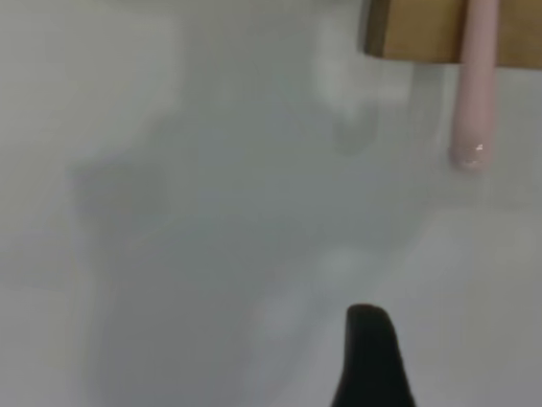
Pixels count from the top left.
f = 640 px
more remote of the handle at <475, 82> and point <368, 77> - point <368, 77>
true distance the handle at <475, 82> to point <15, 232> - 176 mm
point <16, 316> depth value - 256 mm
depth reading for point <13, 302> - 254 mm
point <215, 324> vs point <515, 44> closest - point <515, 44>
